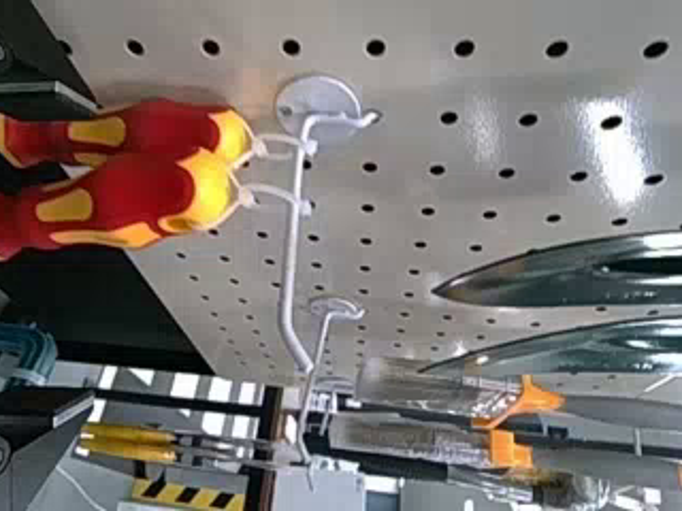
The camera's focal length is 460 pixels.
> Pixel 173,369 is it farther from camera than pixel 41,67? Reply YES or NO.
YES.
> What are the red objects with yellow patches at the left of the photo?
They appear to be the handles of hand tools.
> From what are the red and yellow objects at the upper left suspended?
They are suspended by loops from a white metal hook.
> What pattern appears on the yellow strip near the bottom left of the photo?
The yellow strip bears diagonal black stripes.
